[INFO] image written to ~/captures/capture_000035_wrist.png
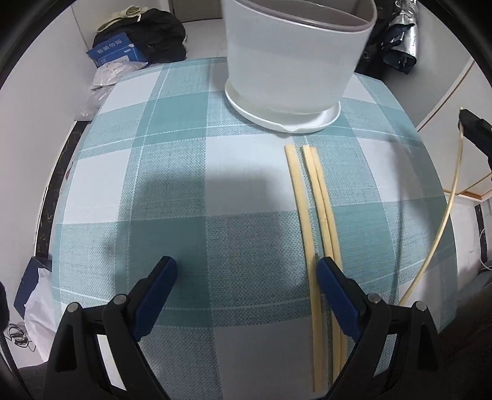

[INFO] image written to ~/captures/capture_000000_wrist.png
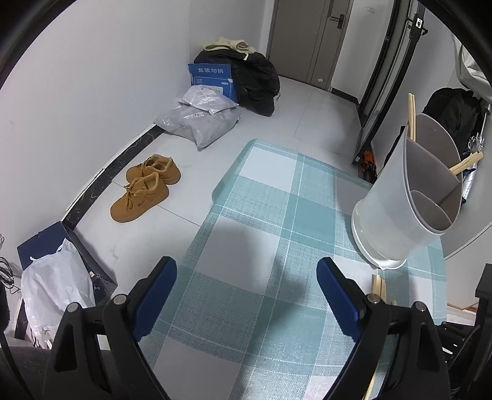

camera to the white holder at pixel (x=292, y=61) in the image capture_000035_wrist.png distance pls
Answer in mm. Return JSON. {"result_mm": 93}
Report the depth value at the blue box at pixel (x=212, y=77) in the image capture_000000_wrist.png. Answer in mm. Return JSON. {"result_mm": 939}
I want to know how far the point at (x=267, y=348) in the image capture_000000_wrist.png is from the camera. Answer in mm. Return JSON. {"result_mm": 144}
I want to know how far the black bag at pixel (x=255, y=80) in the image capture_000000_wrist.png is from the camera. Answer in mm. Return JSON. {"result_mm": 971}
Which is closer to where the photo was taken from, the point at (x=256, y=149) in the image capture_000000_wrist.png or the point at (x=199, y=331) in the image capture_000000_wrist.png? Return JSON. {"result": "point at (x=199, y=331) in the image capture_000000_wrist.png"}
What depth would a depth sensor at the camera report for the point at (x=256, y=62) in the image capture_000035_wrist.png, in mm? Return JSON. {"result_mm": 107}
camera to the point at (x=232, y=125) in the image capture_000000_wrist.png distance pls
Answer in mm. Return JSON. {"result_mm": 1029}
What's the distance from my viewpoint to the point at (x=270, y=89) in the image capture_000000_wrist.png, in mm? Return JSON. {"result_mm": 1054}
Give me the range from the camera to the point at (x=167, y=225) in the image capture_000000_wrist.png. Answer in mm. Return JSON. {"result_mm": 671}
